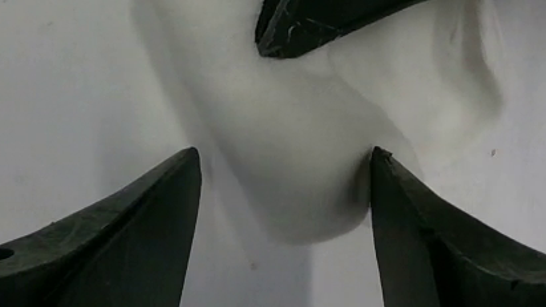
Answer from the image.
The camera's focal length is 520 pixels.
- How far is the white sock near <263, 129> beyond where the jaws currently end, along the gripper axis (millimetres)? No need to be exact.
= 18
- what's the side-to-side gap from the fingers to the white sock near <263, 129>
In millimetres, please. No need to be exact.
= left: 7
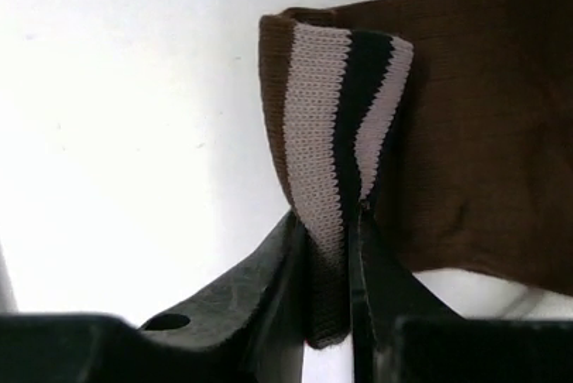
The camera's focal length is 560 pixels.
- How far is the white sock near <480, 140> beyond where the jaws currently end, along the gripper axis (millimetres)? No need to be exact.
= 19
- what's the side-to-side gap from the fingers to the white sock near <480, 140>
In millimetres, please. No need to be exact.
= right: 41
